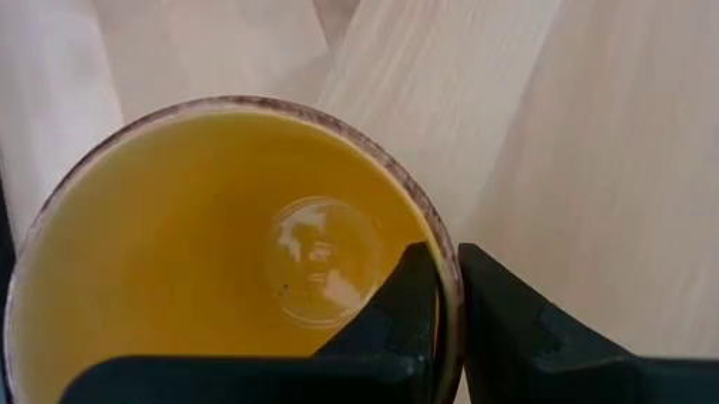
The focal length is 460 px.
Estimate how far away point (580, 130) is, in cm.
19.2
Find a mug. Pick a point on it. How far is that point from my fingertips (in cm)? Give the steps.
Where the fingertips would meet: pixel (441, 261), depth ~ 11.0 cm
Mug: pixel (225, 228), depth ~ 13.5 cm
Forward = object depth - fingertip depth = 13.5 - 11.0 = 2.5 cm
Right of the fingertips ~ -6.1 cm
Down from the fingertips ~ -0.5 cm
Distance = sqrt(forward**2 + right**2 + down**2) = sqrt(2.5**2 + (-6.1)**2 + (-0.5)**2) = 6.6 cm
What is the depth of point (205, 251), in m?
0.133
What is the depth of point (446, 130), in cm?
20.5
